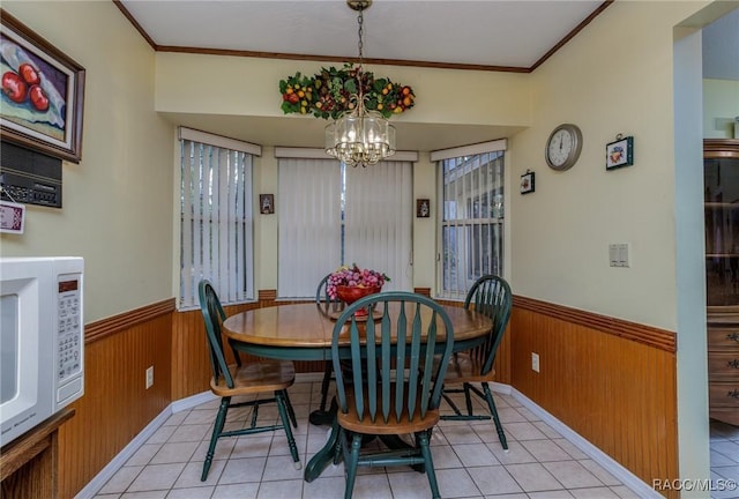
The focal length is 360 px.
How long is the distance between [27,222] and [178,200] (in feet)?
4.25

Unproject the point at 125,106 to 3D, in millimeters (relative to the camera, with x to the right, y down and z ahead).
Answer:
(-1368, -799, 1989)

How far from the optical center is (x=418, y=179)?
3287 millimetres

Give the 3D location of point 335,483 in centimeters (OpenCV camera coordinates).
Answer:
(-17, 114, 174)

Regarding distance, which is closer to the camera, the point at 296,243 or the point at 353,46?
the point at 353,46

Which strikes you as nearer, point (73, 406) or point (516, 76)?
point (73, 406)

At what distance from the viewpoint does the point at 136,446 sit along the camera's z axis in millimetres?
2057

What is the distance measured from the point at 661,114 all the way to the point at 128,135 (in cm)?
273

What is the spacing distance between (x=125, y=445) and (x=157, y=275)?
99 cm

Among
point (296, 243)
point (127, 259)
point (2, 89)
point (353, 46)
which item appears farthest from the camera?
point (296, 243)

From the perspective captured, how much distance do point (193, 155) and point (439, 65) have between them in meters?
1.94

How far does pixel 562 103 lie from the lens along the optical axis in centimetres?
230

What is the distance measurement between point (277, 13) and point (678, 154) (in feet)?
7.03

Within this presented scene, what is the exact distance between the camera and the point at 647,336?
64.9 inches

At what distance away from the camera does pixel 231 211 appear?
2918 mm

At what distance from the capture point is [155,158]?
7.66ft

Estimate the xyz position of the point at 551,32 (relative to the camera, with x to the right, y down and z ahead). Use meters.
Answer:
(1.13, -1.35, 2.21)

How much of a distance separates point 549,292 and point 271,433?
2.02 meters

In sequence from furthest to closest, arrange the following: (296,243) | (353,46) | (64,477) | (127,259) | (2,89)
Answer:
(296,243)
(353,46)
(127,259)
(64,477)
(2,89)

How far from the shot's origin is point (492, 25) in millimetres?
2145

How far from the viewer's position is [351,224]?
3256 mm

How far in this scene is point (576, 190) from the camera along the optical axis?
2154mm
